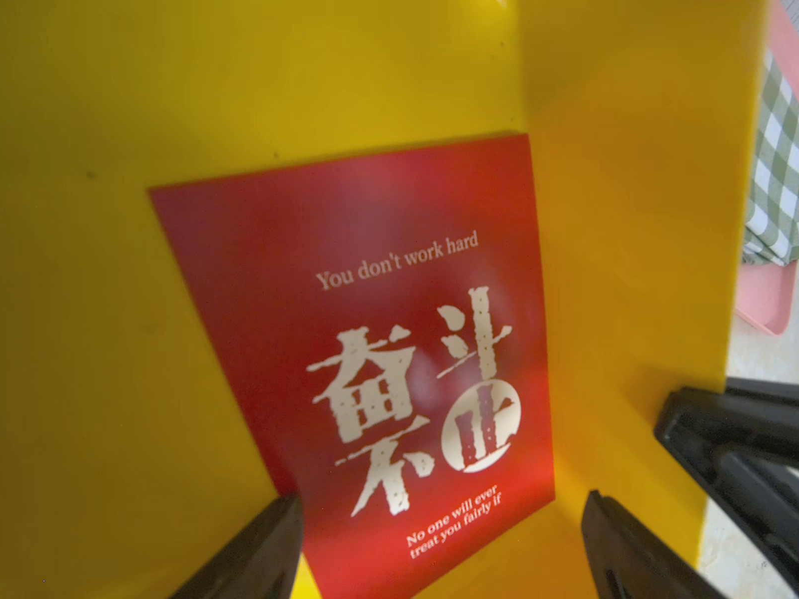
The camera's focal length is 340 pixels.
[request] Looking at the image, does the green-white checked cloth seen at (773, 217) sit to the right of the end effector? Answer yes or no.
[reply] yes
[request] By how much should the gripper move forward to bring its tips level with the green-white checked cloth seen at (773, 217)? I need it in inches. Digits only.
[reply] 10.4
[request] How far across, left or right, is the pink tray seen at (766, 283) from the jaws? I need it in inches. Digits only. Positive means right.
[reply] 13.6
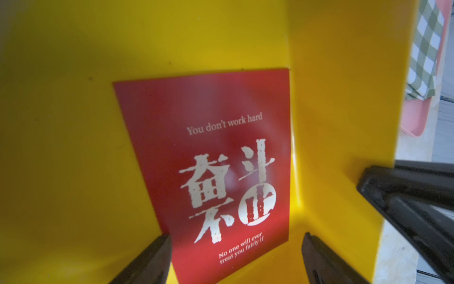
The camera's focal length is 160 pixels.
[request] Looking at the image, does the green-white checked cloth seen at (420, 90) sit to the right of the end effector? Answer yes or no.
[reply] yes
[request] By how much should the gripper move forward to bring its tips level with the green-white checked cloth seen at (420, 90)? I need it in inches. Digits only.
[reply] 9.6
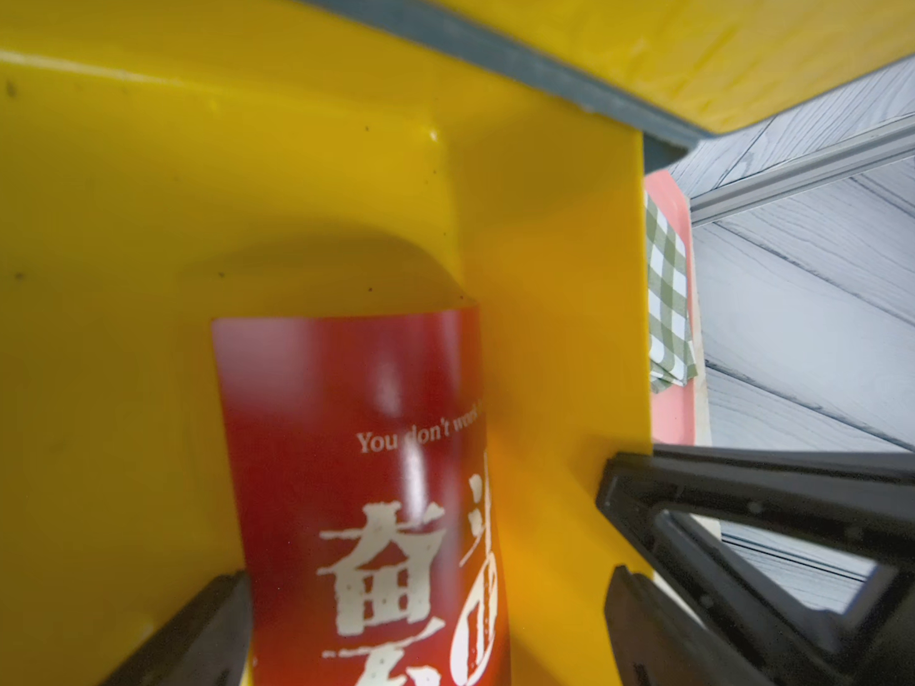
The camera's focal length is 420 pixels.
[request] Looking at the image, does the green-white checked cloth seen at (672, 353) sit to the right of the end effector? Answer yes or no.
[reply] yes
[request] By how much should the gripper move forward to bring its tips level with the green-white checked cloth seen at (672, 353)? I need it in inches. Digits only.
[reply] 12.0
